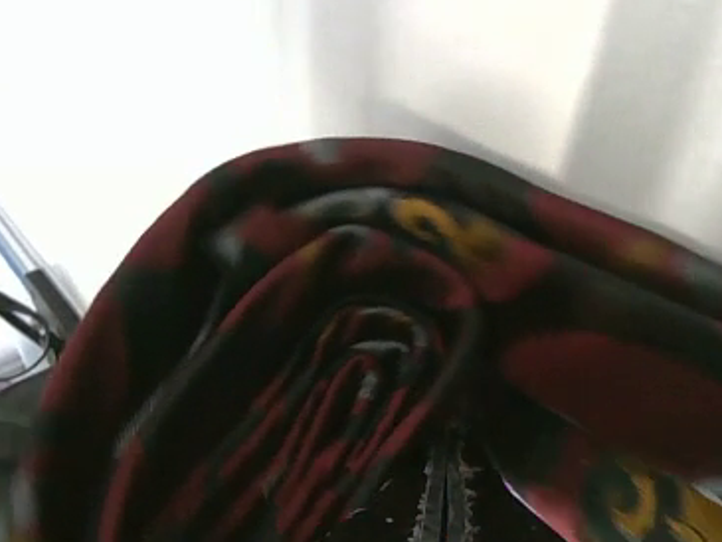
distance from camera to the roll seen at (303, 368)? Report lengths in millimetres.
about 156 millimetres
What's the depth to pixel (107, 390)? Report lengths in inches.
about 5.9 inches
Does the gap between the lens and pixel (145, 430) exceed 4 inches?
yes
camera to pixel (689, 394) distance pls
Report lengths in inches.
about 4.4 inches
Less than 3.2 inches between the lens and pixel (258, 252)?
no
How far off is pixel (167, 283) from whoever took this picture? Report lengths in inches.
about 6.1 inches
